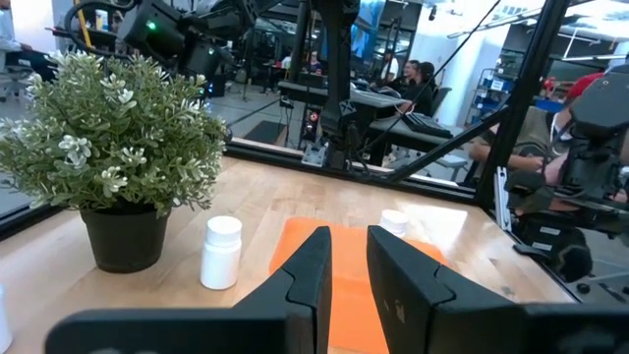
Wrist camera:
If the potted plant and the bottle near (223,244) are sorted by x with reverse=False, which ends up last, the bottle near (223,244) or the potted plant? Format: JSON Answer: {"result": "the bottle"}
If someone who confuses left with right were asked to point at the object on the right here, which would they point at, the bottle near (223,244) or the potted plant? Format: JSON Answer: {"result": "the potted plant"}
